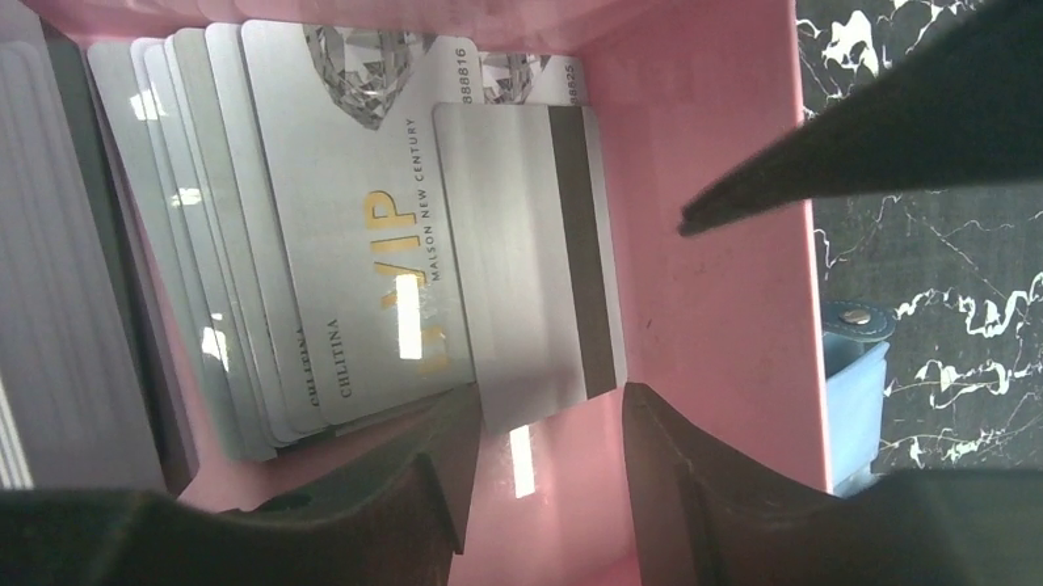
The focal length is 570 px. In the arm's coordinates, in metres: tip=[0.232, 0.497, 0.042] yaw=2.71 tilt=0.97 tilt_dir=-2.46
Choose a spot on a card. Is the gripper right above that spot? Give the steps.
Card: pixel (349, 84)
Spot straight below the gripper: (520, 386)
Gap right in the picture ≈ -0.043 m
Gap up in the picture ≈ 0.072 m
Picture right, in the arm's axes = (cos(yaw), sin(yaw)) = (cos(2.71), sin(2.71)) = (-0.908, 0.418)
Picture up, in the arm's axes = (-sin(yaw), cos(yaw)) = (-0.418, -0.908)
Move = gap right · picture right + gap up · picture up = -0.043 · (-0.908, 0.418) + 0.072 · (-0.418, -0.908) = (0.009, -0.083) m
New position = tip + move = (0.232, 0.497) + (0.009, -0.083) = (0.241, 0.414) m
Length of the move = √(0.009² + (-0.083)²) = 0.083 m
Lined up (within 0.02 m)? 0.083 ≥ 0.02, so no
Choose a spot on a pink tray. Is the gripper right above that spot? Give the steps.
Pink tray: pixel (693, 66)
Spot straight below the gripper: (520, 386)
Gap right in the picture ≈ 0.025 m
Gap up in the picture ≈ 0.077 m
Picture right, in the arm's axes = (cos(yaw), sin(yaw)) = (cos(2.71), sin(2.71)) = (-0.908, 0.418)
Picture up, in the arm's axes = (-sin(yaw), cos(yaw)) = (-0.418, -0.908)
Move = gap right · picture right + gap up · picture up = 0.025 · (-0.908, 0.418) + 0.077 · (-0.418, -0.908) = (-0.055, -0.059) m
New position = tip + move = (0.232, 0.497) + (-0.055, -0.059) = (0.177, 0.438) m
Length of the move = √((-0.055)² + (-0.059)²) = 0.081 m
Lined up (within 0.02 m)? 0.081 ≥ 0.02, so no
